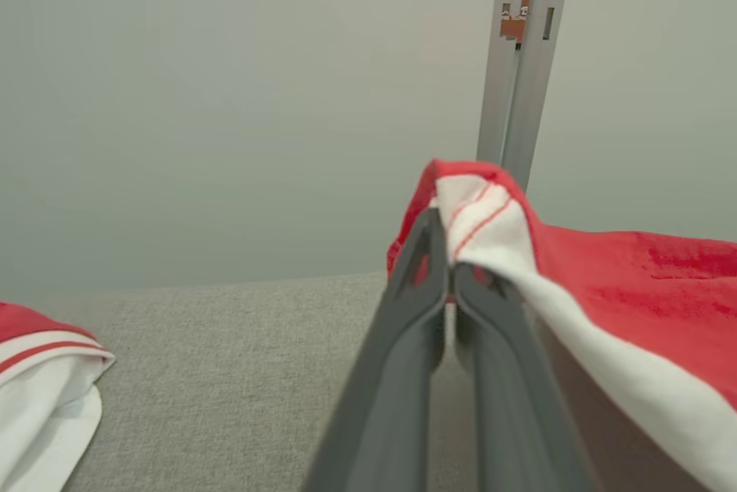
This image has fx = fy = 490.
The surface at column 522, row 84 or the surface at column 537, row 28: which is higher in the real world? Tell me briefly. It's the surface at column 537, row 28.
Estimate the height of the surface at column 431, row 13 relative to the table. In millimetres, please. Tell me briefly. It's 143 millimetres up.
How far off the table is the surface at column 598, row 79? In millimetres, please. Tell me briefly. Its height is 72 millimetres.
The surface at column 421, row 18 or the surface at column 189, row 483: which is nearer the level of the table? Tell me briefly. The surface at column 189, row 483 is lower.
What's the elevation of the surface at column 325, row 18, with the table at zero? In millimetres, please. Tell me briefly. Its height is 137 millimetres.
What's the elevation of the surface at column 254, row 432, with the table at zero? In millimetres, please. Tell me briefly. It's 0 millimetres up.
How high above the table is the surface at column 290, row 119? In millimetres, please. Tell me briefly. It's 31 millimetres up.
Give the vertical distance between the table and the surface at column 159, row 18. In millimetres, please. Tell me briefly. It's 136 millimetres up.
